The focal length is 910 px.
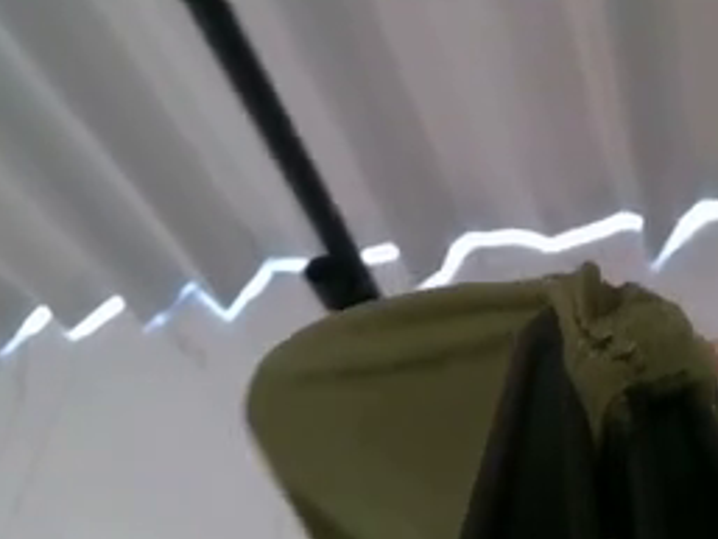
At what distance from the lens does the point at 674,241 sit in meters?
1.454

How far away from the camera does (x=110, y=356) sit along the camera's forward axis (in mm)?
1763

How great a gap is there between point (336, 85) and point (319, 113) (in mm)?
55

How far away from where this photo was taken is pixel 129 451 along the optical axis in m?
1.613

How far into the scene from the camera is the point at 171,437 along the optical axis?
159.7cm

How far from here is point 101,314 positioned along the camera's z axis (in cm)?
183.6

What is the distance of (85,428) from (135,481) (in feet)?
0.570

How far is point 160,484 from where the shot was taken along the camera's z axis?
154.3cm

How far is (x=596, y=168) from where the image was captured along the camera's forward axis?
4.698ft

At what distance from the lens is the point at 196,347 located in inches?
66.83

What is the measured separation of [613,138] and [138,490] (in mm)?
959

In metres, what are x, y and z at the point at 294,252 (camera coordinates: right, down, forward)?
(-0.109, -0.027, 1.725)

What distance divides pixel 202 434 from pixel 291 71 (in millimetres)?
632

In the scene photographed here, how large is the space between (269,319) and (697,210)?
30.35 inches

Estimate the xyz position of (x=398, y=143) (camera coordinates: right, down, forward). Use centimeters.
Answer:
(6.8, -19.3, 144.5)

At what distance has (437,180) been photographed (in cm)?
151.7

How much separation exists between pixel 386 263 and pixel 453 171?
0.216 meters

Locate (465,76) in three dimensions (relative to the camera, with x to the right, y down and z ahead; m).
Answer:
(0.159, -0.276, 1.332)
